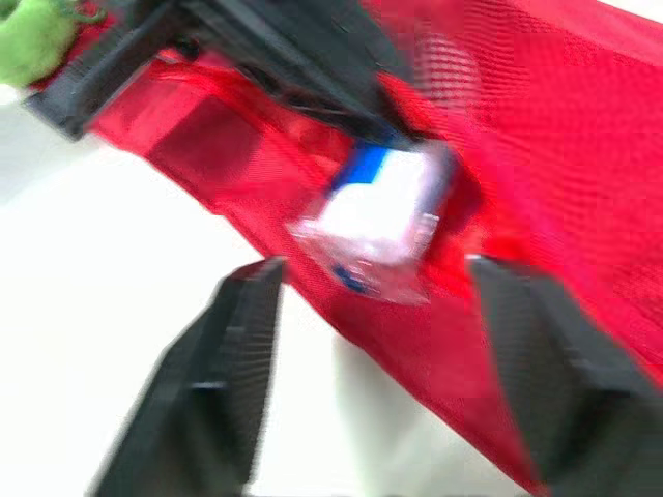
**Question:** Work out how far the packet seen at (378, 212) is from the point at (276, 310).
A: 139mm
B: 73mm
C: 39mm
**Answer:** C

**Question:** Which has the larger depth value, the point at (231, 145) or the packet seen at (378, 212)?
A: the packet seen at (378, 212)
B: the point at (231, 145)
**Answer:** B

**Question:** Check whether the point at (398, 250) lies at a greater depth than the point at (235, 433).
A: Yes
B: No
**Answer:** A

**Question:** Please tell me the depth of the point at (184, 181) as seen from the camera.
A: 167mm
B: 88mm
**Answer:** A

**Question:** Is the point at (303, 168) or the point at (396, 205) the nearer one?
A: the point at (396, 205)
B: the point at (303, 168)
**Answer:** A

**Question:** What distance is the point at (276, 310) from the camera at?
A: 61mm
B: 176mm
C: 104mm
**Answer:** C

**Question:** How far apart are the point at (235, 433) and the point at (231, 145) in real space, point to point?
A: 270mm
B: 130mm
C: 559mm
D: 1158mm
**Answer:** B

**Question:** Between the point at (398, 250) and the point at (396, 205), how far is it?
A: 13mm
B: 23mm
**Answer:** A

